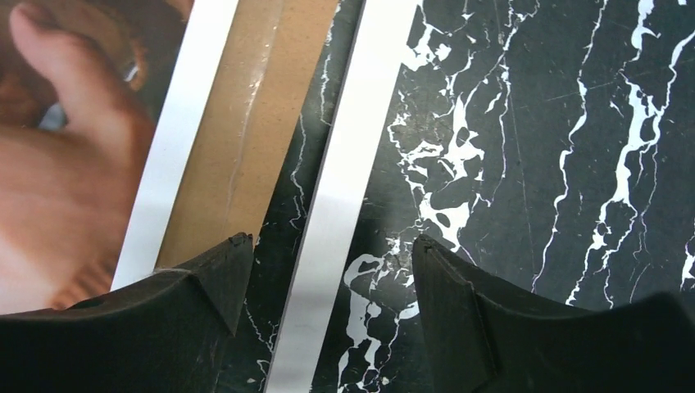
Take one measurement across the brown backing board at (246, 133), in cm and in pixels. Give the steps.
Actual size ≈ 3.8 cm
Edge pixels: (203, 119), (287, 147)
Size in the image = √((287 − 203)² + (147 − 119)²) = 89 px
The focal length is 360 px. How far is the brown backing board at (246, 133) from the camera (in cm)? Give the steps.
Distance from the camera = focal length × actual size / size in the image = 360 × 3.8 / 89 = 15.4 cm
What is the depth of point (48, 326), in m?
0.046
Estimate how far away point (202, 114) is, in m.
0.152
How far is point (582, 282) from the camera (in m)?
0.201
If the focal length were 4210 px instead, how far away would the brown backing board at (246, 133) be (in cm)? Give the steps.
Distance from the camera = focal length × actual size / size in the image = 4210 × 3.8 / 89 = 179.8 cm
